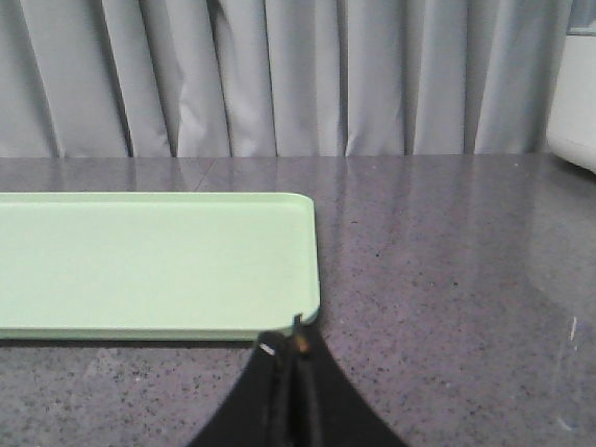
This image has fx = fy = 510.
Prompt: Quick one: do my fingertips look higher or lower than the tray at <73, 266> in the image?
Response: In the image, the fingertips appear lower than the tray at <73, 266>.

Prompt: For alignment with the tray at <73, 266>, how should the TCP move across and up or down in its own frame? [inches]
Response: Go 6.5in to the left and 3.9in down.

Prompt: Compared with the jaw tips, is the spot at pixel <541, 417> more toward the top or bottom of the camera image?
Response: The spot at pixel <541, 417> is nearer the bottom of the camera image than the jaw tips.

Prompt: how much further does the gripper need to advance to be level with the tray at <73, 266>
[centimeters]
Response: 26.8cm.

